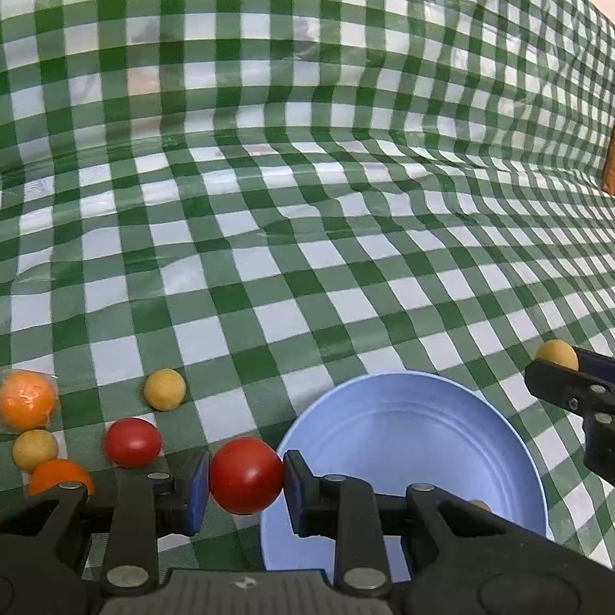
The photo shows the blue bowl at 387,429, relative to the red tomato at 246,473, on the right.
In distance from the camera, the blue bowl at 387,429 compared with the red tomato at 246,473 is farther.
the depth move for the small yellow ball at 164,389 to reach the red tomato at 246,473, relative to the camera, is closer
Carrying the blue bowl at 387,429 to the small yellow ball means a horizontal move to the left in the frame.
